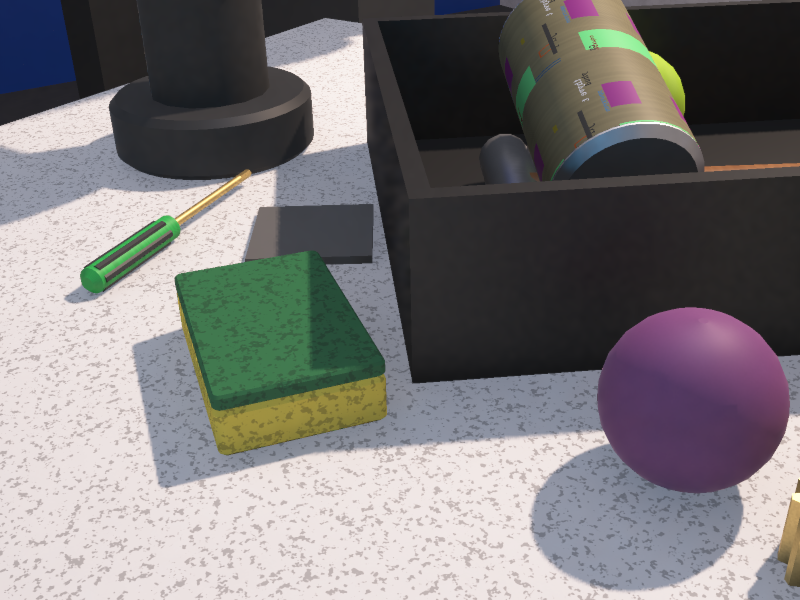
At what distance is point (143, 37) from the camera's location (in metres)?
0.53

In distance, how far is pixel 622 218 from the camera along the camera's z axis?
32.3 cm

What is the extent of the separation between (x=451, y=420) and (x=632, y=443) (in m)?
0.07

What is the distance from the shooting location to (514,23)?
17.62 inches

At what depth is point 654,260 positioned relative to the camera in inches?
13.11

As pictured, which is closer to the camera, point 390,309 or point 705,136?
point 390,309

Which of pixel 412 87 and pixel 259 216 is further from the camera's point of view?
pixel 412 87

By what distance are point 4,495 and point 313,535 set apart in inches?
4.06

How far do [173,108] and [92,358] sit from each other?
0.21 meters

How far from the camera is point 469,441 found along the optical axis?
319 mm

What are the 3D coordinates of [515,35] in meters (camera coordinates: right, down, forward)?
(0.055, -0.126, 0.444)

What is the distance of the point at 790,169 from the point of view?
327 millimetres

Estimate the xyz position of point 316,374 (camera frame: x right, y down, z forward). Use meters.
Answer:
(-0.028, 0.025, 0.311)

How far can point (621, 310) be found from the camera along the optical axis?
0.34 metres

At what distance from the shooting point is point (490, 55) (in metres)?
0.55

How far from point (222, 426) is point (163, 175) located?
25.9 centimetres

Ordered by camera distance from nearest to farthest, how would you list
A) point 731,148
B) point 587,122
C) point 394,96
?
point 587,122 → point 394,96 → point 731,148
